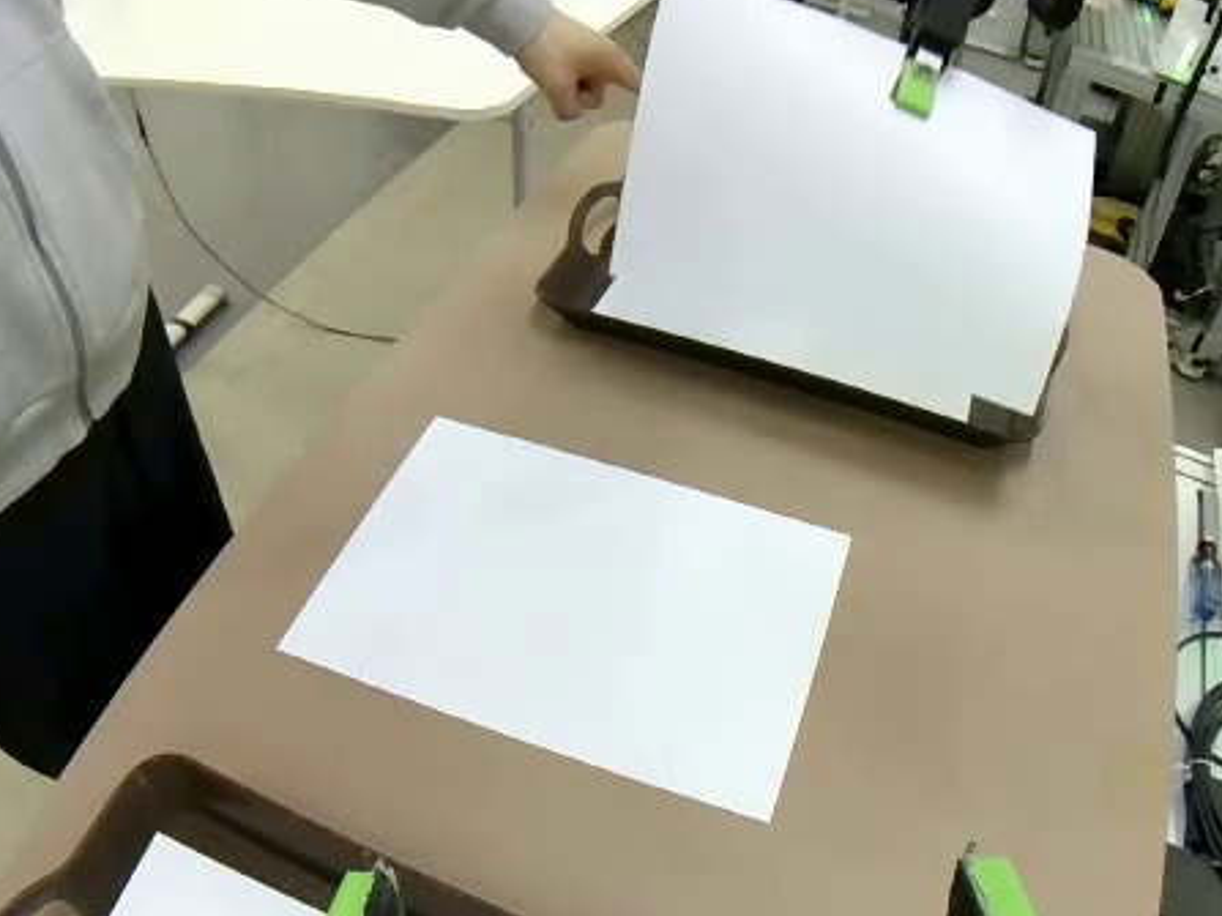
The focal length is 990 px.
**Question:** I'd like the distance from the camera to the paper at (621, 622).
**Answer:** 22.7 inches.

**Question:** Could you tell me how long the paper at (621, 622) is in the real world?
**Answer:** 11.5 inches.

